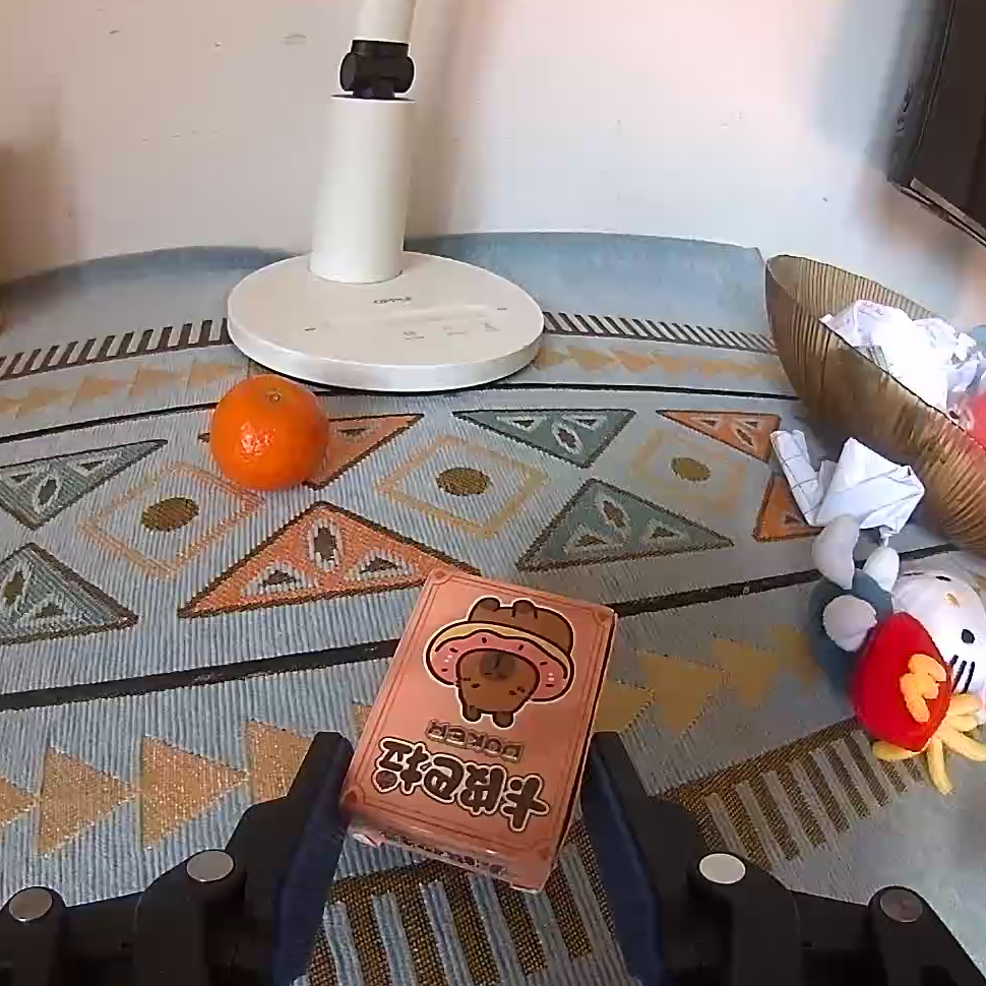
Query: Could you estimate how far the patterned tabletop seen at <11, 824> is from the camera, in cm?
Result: It's 10.9 centimeters away.
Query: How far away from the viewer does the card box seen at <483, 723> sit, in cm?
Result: It's 11.2 centimeters away.
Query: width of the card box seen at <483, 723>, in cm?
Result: 4.0 centimeters, roughly.
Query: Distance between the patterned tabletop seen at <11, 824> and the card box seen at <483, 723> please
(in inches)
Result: Looks like 4.4 inches.
